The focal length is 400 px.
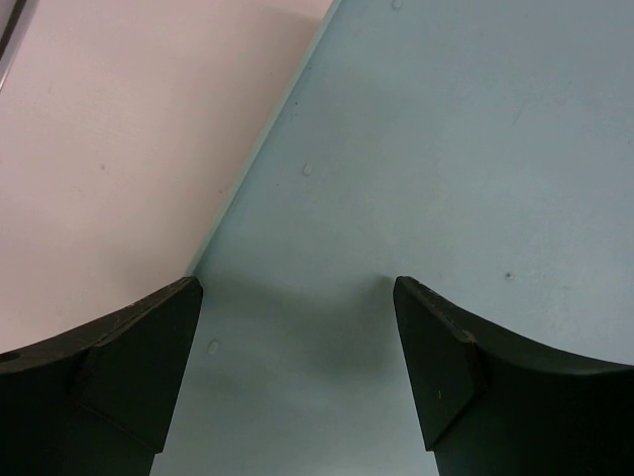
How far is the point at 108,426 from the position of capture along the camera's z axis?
0.08m

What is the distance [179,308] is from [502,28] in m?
0.16

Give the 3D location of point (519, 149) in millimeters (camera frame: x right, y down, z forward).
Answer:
(81, -35, 156)

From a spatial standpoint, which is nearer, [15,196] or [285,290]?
[285,290]

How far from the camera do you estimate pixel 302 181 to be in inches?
5.95

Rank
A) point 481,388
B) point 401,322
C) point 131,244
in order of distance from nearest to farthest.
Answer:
point 481,388 → point 401,322 → point 131,244

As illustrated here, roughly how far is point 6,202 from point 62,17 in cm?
15.7

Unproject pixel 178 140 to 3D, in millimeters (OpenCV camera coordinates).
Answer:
(-111, -78, 316)

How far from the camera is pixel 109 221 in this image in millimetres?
312

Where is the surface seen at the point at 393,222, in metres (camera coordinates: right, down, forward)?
(0.029, -0.006, 0.152)

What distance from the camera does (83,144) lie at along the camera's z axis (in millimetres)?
316

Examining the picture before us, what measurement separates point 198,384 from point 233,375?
0.01 m

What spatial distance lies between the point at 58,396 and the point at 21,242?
1.017 ft

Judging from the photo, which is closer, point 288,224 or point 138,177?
point 288,224

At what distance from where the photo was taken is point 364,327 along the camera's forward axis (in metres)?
0.15

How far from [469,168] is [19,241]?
33.6cm

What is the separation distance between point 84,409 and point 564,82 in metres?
0.19

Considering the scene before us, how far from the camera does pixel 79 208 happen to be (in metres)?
0.31

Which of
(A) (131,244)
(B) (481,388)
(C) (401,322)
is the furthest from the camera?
(A) (131,244)

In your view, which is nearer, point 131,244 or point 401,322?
point 401,322

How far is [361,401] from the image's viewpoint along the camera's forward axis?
0.499 ft

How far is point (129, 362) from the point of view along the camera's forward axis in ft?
0.30

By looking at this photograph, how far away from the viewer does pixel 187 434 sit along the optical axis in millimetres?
148
